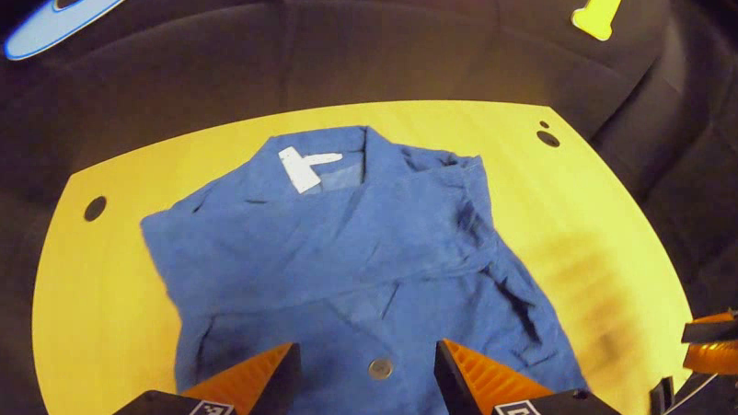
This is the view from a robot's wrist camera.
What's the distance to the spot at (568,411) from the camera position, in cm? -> 5.4 centimetres.
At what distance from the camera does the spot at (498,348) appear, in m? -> 0.216 metres.
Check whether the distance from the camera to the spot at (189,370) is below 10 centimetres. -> No.
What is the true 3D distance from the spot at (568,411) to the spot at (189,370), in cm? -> 26.3 centimetres.
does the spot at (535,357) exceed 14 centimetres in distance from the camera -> Yes.
